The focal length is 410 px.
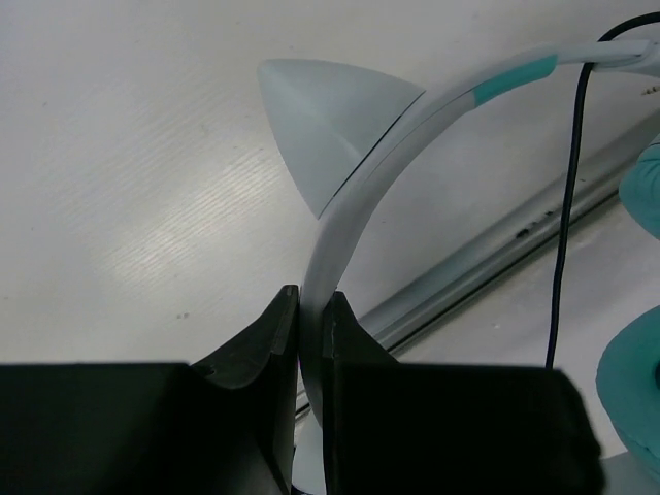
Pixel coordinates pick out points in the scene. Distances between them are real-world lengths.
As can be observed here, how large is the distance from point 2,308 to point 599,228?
46.1 centimetres

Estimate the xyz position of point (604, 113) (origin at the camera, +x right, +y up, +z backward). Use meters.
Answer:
(0.209, 0.104, -0.304)

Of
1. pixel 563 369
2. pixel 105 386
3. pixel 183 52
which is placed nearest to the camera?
pixel 105 386

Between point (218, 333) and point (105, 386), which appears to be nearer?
point (105, 386)

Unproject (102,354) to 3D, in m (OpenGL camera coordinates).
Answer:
(-0.177, -0.080, -0.313)

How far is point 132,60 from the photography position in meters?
0.279

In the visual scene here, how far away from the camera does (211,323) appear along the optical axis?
0.314 metres

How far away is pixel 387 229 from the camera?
0.310m

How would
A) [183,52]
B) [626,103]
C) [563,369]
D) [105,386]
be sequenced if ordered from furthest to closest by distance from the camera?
[563,369]
[626,103]
[183,52]
[105,386]

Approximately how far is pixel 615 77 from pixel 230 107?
28.6 centimetres

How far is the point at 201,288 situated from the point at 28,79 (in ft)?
0.612

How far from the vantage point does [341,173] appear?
117mm

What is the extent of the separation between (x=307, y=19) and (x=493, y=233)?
209 millimetres

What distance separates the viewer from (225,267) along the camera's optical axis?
0.307 m

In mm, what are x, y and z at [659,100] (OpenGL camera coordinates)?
(251, 115, -305)

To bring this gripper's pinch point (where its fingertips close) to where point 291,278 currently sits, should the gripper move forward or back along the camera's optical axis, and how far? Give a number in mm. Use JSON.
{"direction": "forward", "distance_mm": 163}

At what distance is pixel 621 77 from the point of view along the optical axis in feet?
0.984

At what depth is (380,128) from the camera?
112 mm

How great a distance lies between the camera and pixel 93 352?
312mm

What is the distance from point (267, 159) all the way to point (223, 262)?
8.4cm

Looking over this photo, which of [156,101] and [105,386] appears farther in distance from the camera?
[156,101]

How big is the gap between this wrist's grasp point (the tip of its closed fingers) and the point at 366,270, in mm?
169

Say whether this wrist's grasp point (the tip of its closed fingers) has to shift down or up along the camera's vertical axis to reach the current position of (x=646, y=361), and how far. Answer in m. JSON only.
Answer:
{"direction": "down", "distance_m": 0.027}

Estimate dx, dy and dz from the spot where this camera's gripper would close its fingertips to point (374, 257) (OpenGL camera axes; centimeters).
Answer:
(4.1, 1.2, -16.4)

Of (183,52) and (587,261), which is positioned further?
(587,261)

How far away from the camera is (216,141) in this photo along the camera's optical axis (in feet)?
0.956

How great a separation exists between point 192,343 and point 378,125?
10.26 inches
